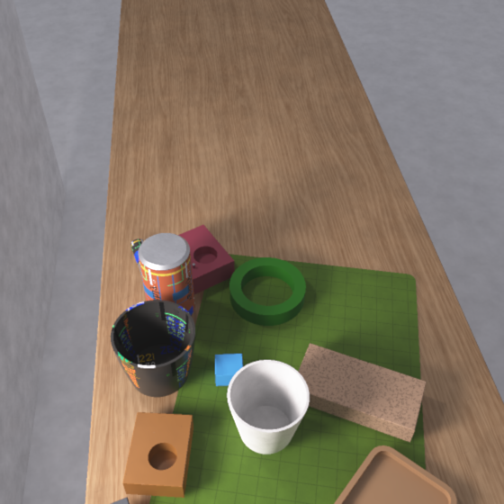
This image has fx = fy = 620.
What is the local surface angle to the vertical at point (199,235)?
90 degrees.
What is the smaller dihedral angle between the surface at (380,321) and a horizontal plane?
0 degrees.
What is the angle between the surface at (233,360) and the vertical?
90 degrees.
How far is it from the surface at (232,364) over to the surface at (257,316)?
9 cm.
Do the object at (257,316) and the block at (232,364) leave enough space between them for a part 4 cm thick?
Yes.
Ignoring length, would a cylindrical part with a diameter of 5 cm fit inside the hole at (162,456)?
No.
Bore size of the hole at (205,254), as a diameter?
4 cm.
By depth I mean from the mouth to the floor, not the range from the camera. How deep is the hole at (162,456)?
2 cm.
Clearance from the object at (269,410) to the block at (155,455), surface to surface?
5 cm.
